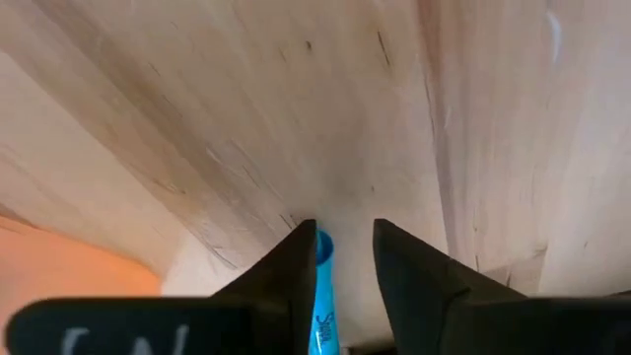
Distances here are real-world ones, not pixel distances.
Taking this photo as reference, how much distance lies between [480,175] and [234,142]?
3.57 inches

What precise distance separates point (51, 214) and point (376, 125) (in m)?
0.114

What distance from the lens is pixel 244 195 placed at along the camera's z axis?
0.113 m

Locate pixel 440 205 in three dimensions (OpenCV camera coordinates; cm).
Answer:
(5.0, 1.0, 12.9)

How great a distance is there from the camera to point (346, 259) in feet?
0.485

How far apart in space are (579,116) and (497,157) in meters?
0.028

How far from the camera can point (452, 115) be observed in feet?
0.331

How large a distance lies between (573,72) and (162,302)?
12.1 centimetres

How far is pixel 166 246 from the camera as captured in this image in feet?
0.415

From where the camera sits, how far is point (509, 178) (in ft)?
0.406

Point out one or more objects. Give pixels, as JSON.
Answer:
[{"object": "blue marker", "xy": [322, 251]}]

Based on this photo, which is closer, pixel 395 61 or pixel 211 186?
pixel 395 61

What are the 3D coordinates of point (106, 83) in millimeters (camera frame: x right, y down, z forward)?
(-55, -25, 82)

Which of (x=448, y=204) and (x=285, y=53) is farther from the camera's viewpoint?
(x=448, y=204)

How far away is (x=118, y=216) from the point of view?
0.113m

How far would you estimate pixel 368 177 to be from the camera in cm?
11.4

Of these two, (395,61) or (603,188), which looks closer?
(395,61)

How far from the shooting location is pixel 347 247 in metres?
0.141
